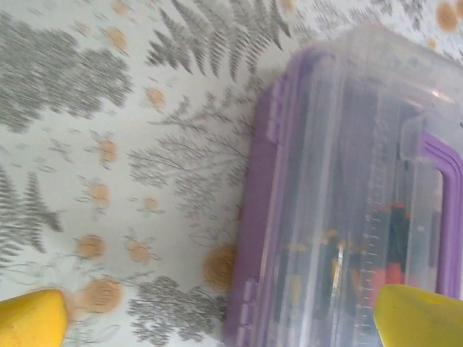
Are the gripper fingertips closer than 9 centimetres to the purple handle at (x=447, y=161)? No.
